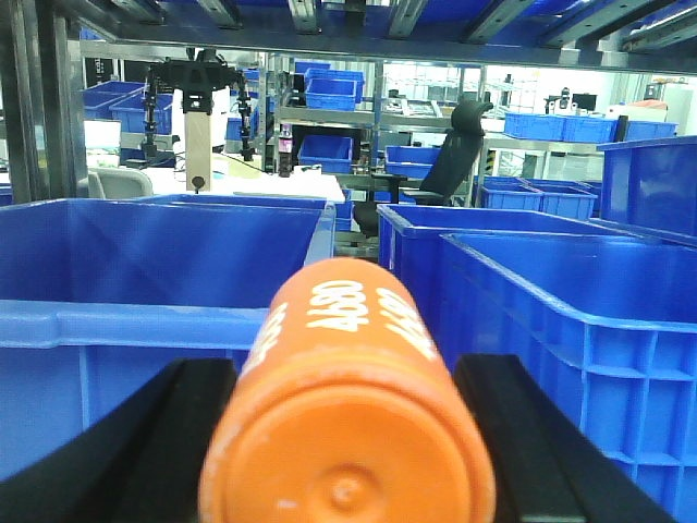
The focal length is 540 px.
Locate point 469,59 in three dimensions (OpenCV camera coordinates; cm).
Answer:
(24.3, -32.1, 96.6)

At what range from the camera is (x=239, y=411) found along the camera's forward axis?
8.1 cm

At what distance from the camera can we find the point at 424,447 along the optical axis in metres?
0.08

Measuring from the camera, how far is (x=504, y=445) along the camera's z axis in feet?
0.27

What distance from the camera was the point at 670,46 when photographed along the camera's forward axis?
988mm

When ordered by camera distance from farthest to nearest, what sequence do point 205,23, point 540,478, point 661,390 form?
point 205,23 > point 661,390 > point 540,478

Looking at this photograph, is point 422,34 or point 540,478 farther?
point 422,34

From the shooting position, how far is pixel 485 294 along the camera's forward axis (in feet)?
1.52

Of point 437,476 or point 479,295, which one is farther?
point 479,295

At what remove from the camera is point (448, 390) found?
83 millimetres

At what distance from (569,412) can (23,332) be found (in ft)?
0.95

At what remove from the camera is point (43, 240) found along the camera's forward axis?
0.61 meters

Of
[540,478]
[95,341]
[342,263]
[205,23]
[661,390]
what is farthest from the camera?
[205,23]

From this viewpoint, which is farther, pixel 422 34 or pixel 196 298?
pixel 422 34

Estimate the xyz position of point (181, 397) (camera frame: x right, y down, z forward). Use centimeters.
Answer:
(-2.8, 2.9, 9.8)

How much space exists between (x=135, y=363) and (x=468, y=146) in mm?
2422

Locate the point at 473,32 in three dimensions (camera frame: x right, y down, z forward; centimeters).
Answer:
(23.1, -34.4, 89.8)

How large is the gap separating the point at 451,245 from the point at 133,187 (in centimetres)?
118.0

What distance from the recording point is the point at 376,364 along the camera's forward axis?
0.268 feet

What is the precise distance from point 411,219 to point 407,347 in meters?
0.98

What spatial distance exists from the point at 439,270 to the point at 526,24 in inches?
21.51

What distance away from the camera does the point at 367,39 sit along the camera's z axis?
0.95m

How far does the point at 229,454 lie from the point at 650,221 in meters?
1.05
